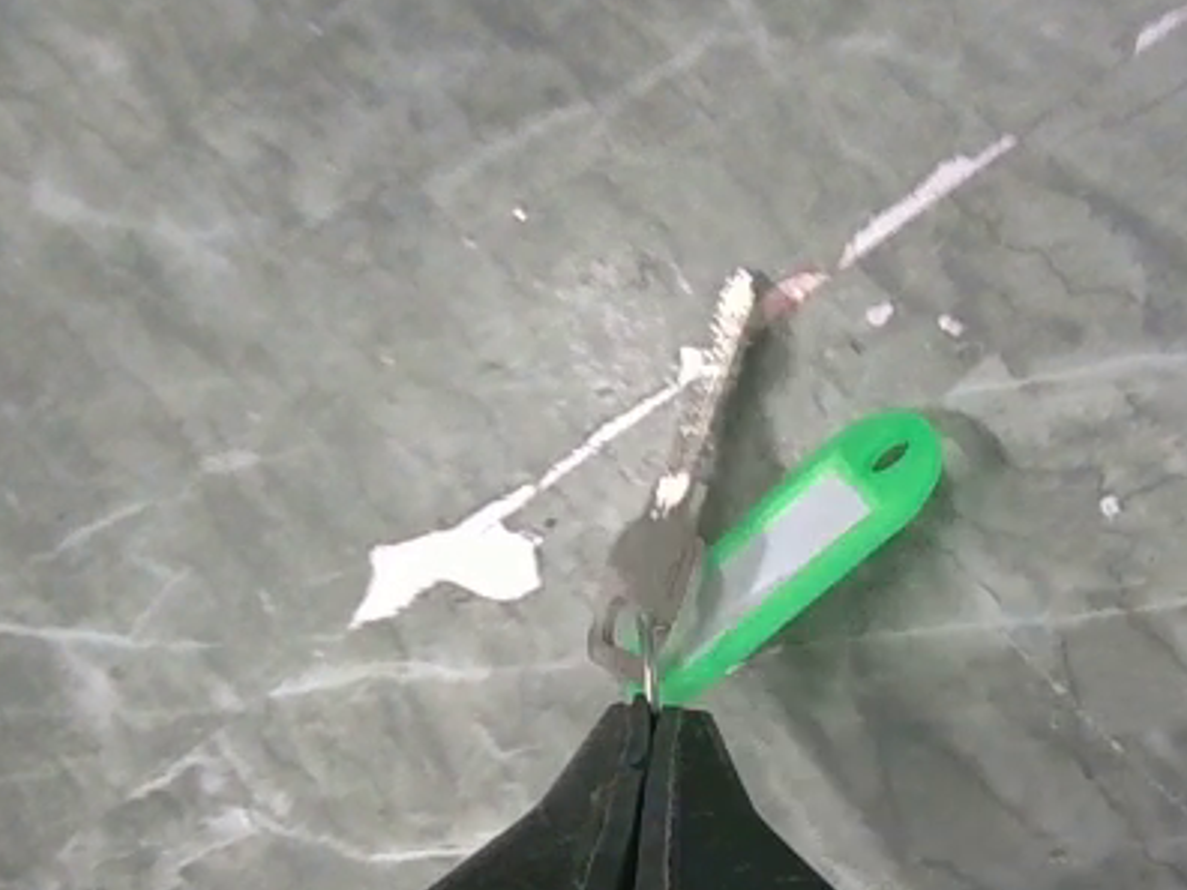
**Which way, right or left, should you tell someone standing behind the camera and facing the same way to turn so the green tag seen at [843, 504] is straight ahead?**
right

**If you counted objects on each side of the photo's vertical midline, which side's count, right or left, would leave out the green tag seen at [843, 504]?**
left

